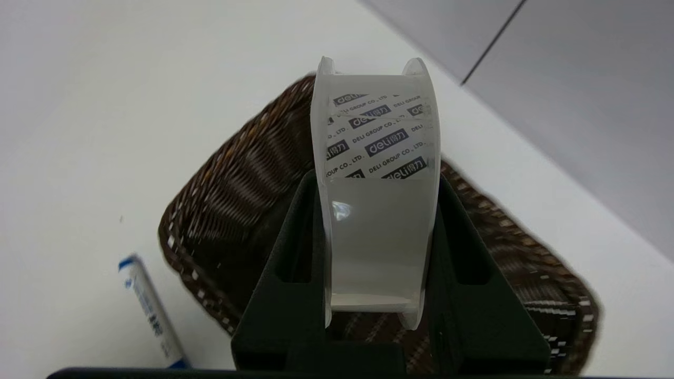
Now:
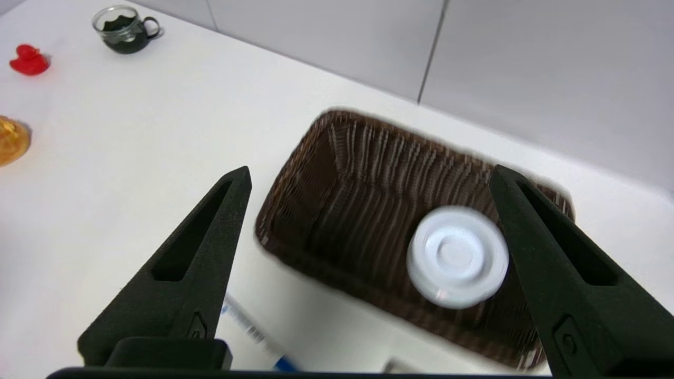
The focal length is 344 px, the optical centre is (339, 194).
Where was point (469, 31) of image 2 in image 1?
[575, 12]
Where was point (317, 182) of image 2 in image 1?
[288, 160]
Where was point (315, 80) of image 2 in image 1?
[341, 11]
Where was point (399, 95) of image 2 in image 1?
[442, 66]
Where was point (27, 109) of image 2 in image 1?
out of view
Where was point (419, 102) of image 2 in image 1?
[463, 84]
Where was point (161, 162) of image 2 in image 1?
[111, 65]
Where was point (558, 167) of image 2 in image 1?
[605, 228]
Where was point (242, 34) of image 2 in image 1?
out of view
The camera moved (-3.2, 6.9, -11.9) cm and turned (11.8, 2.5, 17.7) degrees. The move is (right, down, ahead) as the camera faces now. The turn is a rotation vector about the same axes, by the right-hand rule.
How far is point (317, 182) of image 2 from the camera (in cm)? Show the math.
Match in image 1: (288, 160)
Lens distortion: small
With the camera's turn undone = (288, 160) rotated by (-11.8, -2.5, -17.7) degrees = (275, 250)
Disparity in y = 250 - 182 = 68 px
Pixels from centre = 250 - 194 = 56 px
Depth = (focal length · move down - pixels from centre · move ahead) / disparity = (344 · 6.9 - 56 · (-11.9)) / 68 = (2373.6 - (-666.4)) / 68 = 3040 / 68 = 44.7 cm
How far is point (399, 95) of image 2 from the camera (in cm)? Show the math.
Match in image 1: (442, 66)
Lens distortion: small
With the camera's turn undone = (442, 66) rotated by (-11.8, -2.5, -17.7) degrees = (390, 121)
Disparity in y = 121 - 95 = 26 px
Pixels from centre = 121 - 194 = -73 px
Depth = (focal length · move down - pixels from centre · move ahead) / disparity = (344 · 6.9 - (-73) · (-11.9)) / 26 = (2373.6 - 868.7) / 26 = 1504.9 / 26 = 57.9 cm
